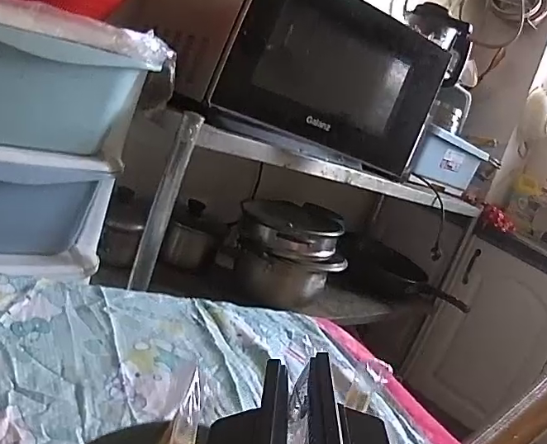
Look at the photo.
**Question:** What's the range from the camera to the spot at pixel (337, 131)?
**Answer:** 83.0 centimetres.

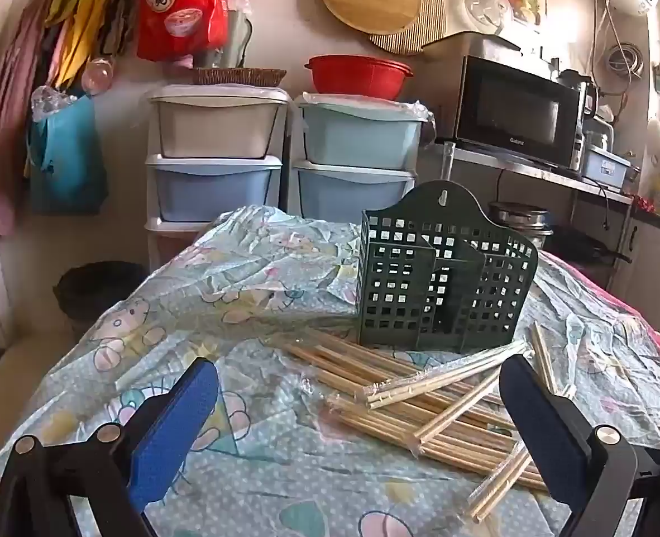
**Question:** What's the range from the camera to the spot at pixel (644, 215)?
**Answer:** 108.5 centimetres.

